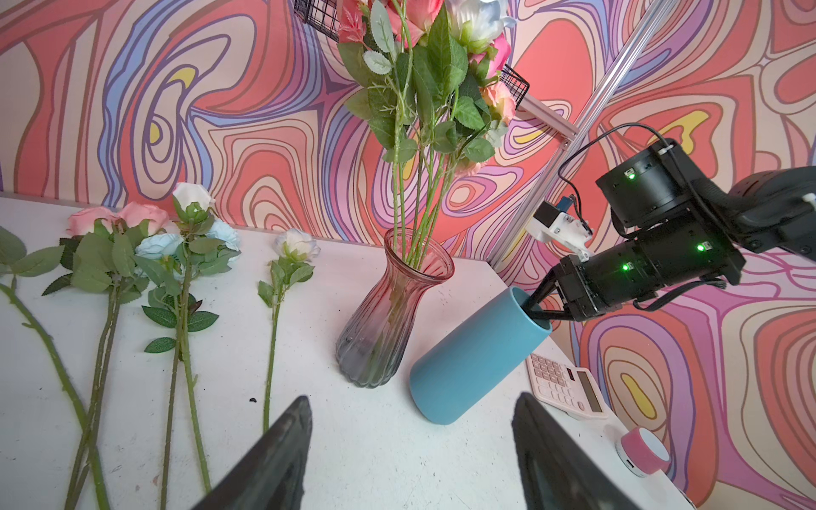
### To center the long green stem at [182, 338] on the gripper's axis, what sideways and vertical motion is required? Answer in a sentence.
The alignment correction needed for the long green stem at [182, 338] in the tool frame is 28.4 cm left and 16.5 cm down.

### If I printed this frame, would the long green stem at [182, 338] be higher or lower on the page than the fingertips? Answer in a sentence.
In the frame, the long green stem at [182, 338] appears higher than the fingertips.

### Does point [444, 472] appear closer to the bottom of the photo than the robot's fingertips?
Yes.

